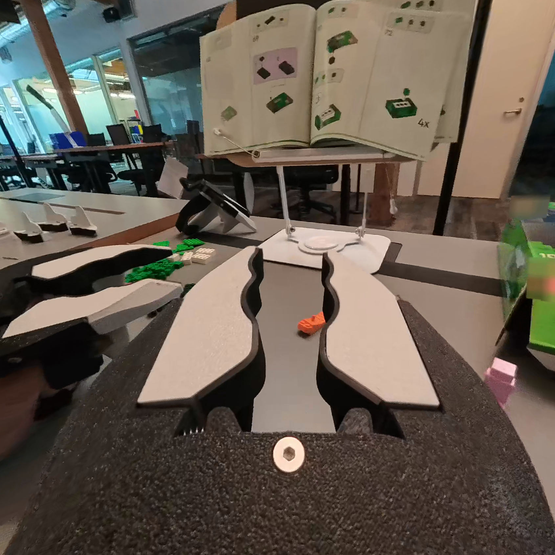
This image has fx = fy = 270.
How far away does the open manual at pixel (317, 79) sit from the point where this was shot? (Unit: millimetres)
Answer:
Approx. 347 mm
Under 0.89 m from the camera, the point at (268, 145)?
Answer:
Yes
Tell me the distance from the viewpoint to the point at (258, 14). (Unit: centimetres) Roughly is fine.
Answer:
Approx. 36 cm
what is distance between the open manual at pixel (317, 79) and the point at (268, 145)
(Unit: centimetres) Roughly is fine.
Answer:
Approx. 11 cm
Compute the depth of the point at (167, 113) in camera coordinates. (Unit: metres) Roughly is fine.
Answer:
Approx. 5.06 m
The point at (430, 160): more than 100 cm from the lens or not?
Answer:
Yes
